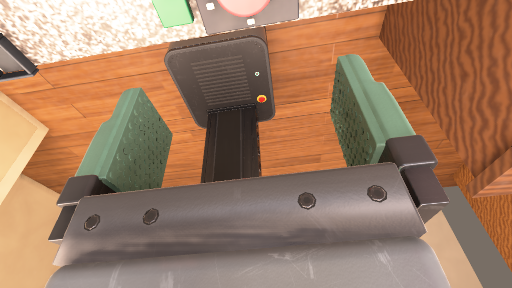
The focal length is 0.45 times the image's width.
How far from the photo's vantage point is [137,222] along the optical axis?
66mm

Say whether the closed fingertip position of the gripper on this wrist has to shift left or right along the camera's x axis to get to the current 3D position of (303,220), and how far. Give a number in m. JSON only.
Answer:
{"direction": "right", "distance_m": 0.019}

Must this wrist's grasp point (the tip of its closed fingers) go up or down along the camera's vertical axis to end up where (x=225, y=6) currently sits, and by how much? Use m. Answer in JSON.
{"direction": "up", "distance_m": 0.105}

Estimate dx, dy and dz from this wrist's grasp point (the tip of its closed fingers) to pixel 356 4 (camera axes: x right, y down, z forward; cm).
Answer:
(11.9, -13.2, 13.8)

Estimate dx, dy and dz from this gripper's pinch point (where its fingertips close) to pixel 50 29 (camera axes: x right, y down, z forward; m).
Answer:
(-0.229, -0.108, 0.145)

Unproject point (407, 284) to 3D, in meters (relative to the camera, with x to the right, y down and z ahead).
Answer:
(0.031, 0.028, 0.048)

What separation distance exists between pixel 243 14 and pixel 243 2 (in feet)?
0.035

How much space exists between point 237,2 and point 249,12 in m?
0.014

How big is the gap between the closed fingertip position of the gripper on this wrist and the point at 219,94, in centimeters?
109.9

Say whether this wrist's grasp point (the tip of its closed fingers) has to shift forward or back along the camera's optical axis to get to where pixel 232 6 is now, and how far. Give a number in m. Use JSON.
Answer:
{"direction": "forward", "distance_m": 0.095}

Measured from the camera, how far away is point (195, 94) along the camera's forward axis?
118.4cm

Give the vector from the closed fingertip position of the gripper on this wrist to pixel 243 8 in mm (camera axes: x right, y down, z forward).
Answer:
(-5, -104, 96)

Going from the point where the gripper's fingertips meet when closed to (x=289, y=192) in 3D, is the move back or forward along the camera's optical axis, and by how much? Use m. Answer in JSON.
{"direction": "back", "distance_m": 0.064}

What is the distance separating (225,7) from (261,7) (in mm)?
34

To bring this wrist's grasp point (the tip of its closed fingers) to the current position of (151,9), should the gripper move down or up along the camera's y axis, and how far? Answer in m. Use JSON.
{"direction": "up", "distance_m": 0.124}

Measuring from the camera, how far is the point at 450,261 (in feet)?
8.456

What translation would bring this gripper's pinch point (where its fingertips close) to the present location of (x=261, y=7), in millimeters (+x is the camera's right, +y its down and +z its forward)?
(12, -105, 96)

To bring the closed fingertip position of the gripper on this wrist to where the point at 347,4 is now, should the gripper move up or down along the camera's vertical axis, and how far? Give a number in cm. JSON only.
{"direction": "up", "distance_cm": 13.2}

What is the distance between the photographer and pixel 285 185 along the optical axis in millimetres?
66

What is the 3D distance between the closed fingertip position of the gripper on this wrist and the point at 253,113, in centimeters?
109.4
